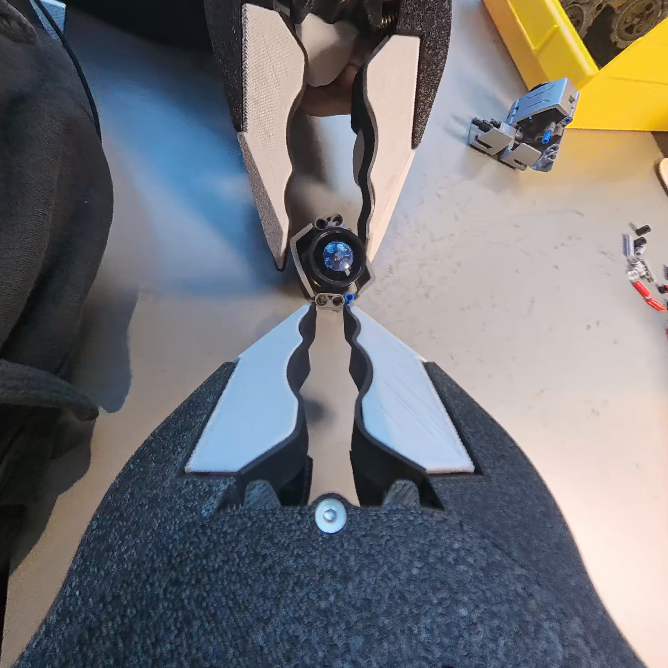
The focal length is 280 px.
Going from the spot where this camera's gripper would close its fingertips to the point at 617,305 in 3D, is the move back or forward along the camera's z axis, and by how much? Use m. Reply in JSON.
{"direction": "forward", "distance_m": 0.088}

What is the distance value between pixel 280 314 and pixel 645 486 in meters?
0.28

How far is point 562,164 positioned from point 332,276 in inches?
11.59

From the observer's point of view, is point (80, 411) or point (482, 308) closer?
point (80, 411)

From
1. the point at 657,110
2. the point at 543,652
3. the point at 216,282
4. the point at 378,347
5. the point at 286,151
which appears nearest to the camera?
the point at 543,652

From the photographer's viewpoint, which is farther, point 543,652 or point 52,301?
point 52,301

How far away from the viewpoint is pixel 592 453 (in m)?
0.19

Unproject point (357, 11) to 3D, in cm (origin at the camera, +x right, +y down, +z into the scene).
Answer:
(1.0, -13.6, 11.8)

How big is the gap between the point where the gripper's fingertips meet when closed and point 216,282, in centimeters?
7.0

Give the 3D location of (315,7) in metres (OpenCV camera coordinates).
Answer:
(-0.008, -0.138, 0.119)

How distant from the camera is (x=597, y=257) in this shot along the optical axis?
251 mm

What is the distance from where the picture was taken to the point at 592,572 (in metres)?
0.17

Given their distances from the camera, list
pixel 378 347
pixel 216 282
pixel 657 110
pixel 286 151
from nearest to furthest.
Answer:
pixel 378 347
pixel 286 151
pixel 216 282
pixel 657 110

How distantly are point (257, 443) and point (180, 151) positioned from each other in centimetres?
19.7

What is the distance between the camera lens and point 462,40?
0.953ft

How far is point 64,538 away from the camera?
11.7 cm

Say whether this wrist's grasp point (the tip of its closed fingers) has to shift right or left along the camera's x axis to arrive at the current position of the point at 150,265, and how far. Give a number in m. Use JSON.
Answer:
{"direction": "left", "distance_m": 0.102}

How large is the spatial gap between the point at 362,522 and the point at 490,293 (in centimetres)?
20.6

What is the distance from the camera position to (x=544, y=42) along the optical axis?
0.26 m

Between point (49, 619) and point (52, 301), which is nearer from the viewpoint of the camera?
point (49, 619)

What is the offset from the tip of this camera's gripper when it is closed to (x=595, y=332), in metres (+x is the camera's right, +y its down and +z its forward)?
(0.211, 0.013, 0.073)

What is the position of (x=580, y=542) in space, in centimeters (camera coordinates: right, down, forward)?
(15.3, 13.0, 17.4)

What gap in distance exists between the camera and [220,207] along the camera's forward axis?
175mm

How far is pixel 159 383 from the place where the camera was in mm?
142

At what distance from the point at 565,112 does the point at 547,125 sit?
0.01m

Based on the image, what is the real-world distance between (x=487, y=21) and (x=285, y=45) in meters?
0.36

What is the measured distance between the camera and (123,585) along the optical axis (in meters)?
0.04
